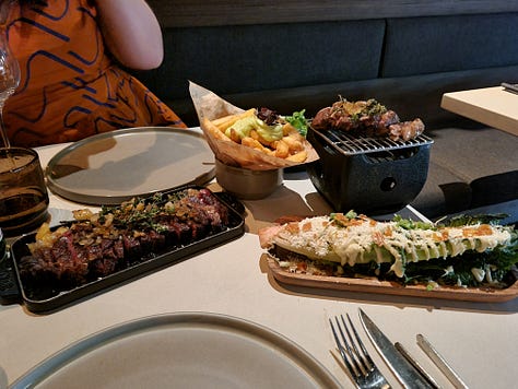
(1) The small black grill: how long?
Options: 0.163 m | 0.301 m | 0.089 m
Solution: 0.163 m
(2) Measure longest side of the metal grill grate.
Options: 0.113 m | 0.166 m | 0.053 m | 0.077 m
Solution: 0.166 m
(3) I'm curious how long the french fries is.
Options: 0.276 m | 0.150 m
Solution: 0.150 m
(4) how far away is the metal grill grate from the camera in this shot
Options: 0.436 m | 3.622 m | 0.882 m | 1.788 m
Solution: 0.882 m
